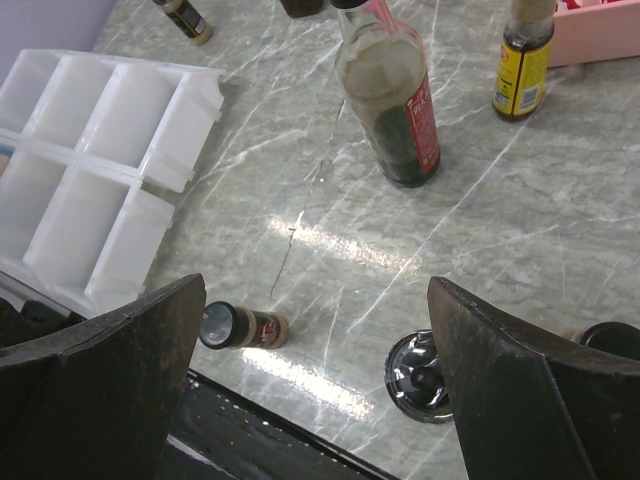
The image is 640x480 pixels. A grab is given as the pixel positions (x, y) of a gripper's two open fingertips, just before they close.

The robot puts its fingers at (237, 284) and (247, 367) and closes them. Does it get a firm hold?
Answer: Yes

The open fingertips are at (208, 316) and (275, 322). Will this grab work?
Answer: Yes

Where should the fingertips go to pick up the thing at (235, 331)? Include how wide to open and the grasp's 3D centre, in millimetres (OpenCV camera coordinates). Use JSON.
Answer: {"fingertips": [[220, 373], [256, 285]], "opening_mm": 85, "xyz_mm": [-81, 82, 357]}

